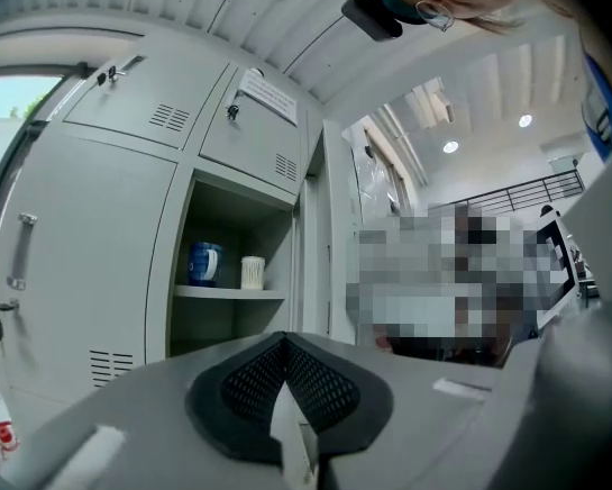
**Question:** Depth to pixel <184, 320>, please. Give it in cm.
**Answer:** About 51.1 cm

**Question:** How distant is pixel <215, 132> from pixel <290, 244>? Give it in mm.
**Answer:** About 312 mm

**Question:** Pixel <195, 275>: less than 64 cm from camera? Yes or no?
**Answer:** Yes

